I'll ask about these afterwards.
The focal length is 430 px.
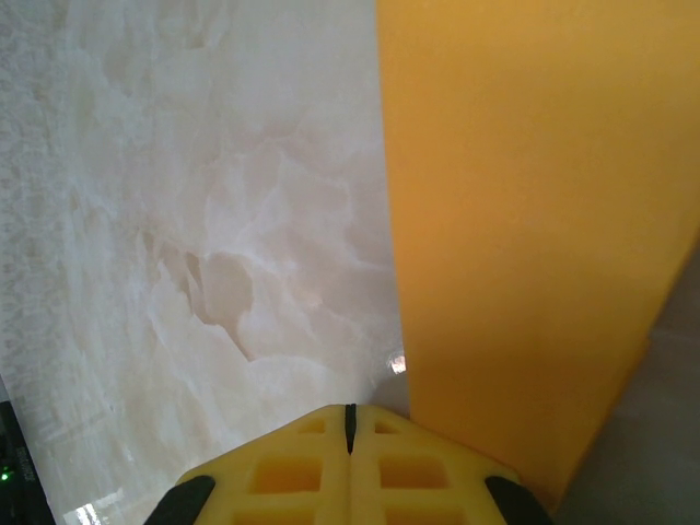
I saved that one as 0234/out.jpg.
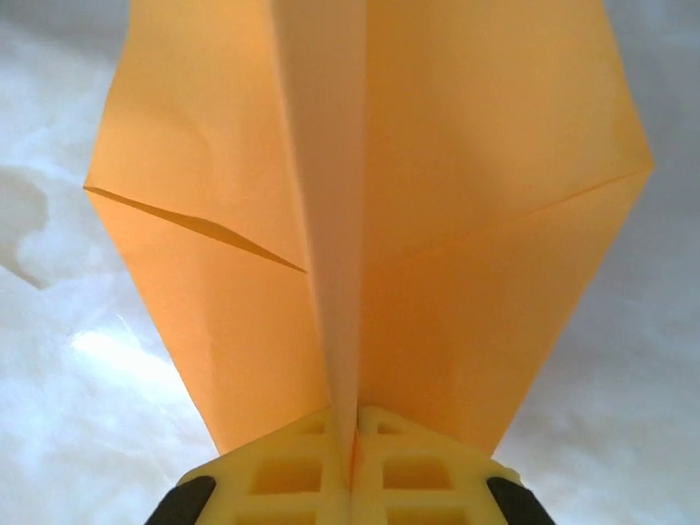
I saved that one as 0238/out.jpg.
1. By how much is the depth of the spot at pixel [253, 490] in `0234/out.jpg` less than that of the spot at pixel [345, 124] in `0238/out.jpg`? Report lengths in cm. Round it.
3
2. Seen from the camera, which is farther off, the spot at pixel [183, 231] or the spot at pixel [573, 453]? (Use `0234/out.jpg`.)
spot at pixel [183, 231]
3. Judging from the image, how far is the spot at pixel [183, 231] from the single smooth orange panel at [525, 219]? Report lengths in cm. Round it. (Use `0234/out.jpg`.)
12
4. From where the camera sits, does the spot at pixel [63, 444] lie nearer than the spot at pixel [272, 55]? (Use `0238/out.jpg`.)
no
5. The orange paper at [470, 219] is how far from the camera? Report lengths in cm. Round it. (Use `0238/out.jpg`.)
10
